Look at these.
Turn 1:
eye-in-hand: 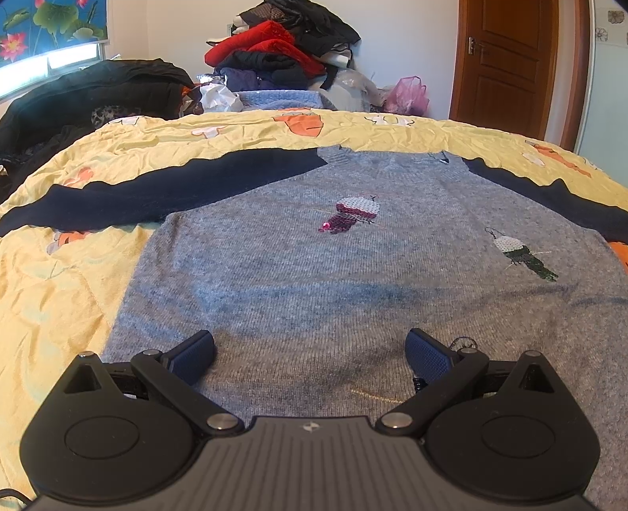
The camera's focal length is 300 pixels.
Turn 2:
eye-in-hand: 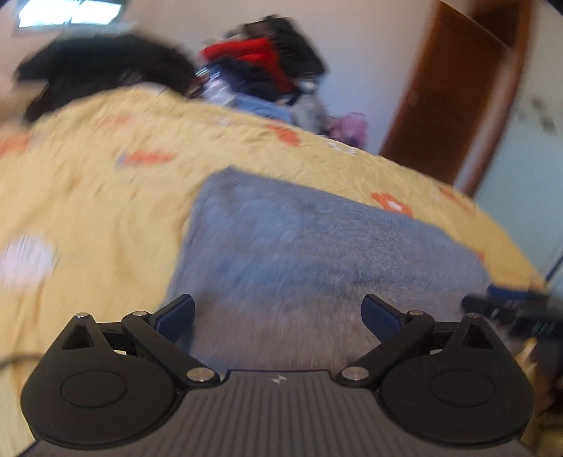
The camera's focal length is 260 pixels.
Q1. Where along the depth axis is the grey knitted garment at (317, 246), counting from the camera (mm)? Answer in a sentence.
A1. Its depth is about 243 mm.

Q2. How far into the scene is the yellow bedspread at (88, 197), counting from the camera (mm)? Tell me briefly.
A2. 226 mm.

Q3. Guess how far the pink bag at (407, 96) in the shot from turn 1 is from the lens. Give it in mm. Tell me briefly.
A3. Roughly 1721 mm from the viewpoint.

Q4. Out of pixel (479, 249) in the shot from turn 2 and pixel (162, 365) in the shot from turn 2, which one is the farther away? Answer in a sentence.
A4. The more distant is pixel (479, 249) in the shot from turn 2.

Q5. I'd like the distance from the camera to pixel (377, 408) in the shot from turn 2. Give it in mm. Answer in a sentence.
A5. I'd say 46 mm.

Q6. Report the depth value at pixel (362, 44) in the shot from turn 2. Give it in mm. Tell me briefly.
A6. Roughly 1854 mm from the viewpoint.

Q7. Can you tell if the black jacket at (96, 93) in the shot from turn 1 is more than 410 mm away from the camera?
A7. yep

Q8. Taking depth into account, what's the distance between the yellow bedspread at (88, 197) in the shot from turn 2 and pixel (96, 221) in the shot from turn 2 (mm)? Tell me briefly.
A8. 47 mm or so.

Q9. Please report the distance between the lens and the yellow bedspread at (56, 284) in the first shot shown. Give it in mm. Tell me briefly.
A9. Approximately 167 mm.

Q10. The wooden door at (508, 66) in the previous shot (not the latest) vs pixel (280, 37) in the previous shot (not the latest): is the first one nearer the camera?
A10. nope

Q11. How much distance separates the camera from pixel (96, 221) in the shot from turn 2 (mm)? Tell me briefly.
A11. Roughly 205 mm.

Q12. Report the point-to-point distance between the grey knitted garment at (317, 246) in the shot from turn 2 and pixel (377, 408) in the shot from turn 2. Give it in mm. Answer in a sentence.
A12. It's about 200 mm.

